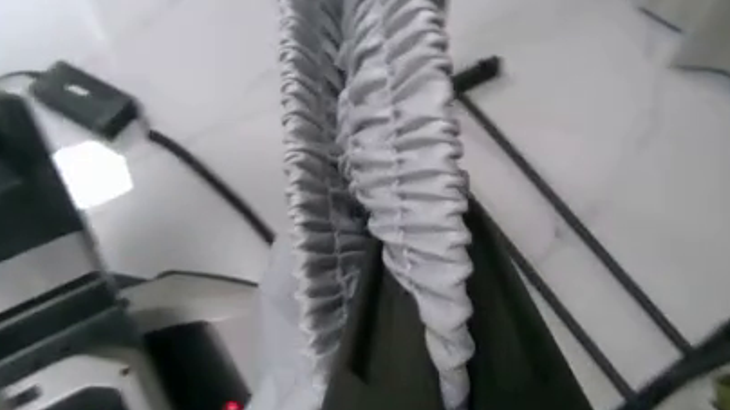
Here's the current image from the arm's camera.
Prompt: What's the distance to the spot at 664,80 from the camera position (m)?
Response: 1.318 m

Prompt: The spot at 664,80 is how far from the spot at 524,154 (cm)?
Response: 40.8 cm

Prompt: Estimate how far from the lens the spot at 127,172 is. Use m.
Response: 1.151 m

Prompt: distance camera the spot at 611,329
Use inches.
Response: 40.3 in

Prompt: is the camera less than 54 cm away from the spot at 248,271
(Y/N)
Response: N

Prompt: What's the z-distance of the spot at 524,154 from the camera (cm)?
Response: 121.1 cm

